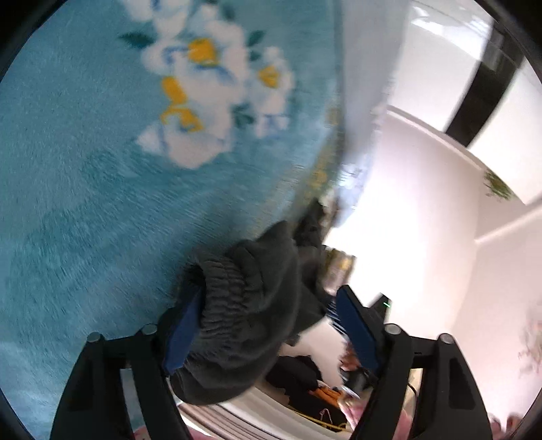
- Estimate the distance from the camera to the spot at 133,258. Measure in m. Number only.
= 0.091
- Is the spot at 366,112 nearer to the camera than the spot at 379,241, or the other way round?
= spot at 366,112
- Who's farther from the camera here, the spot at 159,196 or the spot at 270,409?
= spot at 270,409
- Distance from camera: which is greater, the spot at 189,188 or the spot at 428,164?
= spot at 428,164
